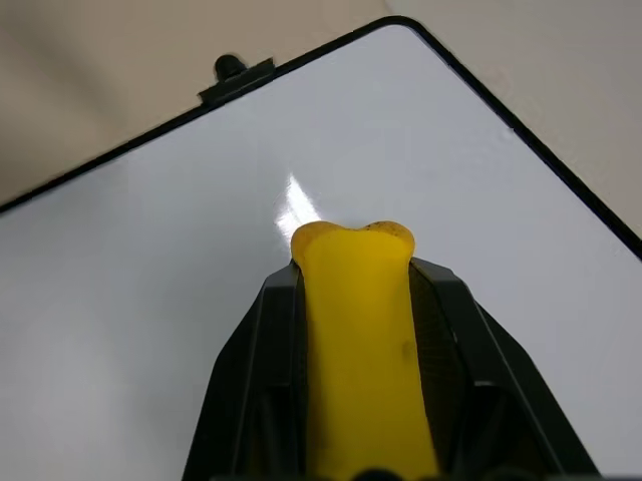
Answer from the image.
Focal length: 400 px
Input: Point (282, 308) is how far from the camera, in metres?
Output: 0.079 m
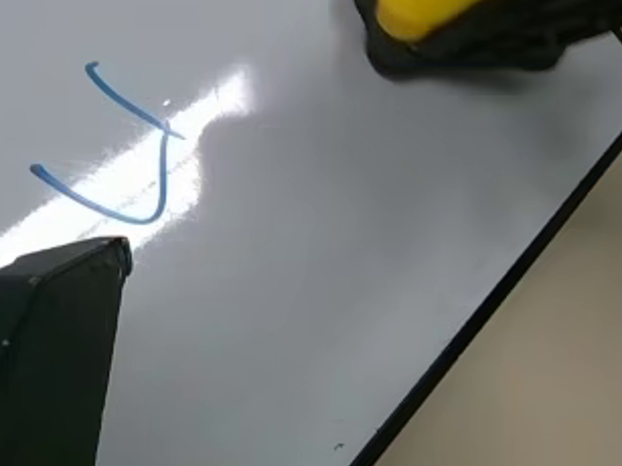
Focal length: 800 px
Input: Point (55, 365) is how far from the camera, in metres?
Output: 0.078 m
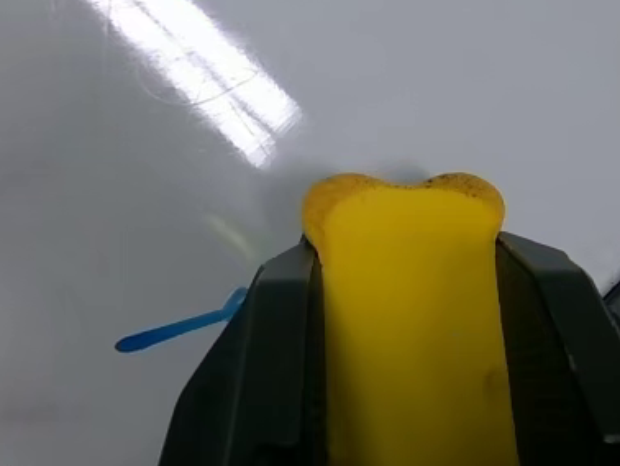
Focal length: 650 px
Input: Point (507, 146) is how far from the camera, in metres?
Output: 0.115 m
